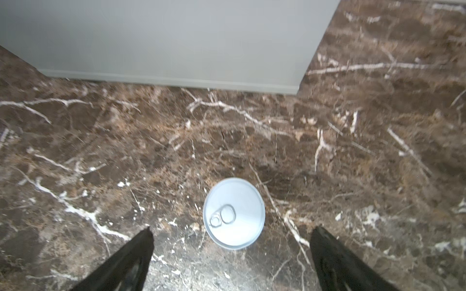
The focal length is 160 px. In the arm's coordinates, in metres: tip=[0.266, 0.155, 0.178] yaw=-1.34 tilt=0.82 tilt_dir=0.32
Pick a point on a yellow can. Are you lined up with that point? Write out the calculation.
Yellow can: at (234, 214)
Going straight down, the gripper lands at: (239, 220)
Offset right in the image ≈ -0.007 m
Offset up in the image ≈ 0.007 m
Image right, in the arm's axes = (cos(yaw), sin(yaw)) = (cos(-1.34), sin(-1.34)) = (0.229, -0.973)
Image up, in the arm's axes = (-sin(yaw), cos(yaw)) = (0.973, 0.229)
Move = offset right × image right + offset up × image up = -0.007 × (0.229, -0.973) + 0.007 × (0.973, 0.229) = (0.005, 0.008) m
Goal = tip + move = (0.266, 0.155) + (0.005, 0.008) = (0.271, 0.163) m
Distance to move = √(0.005² + 0.008²) = 0.009 m
Lined up (within 0.02 m)? 0.009 < 0.02, so yes
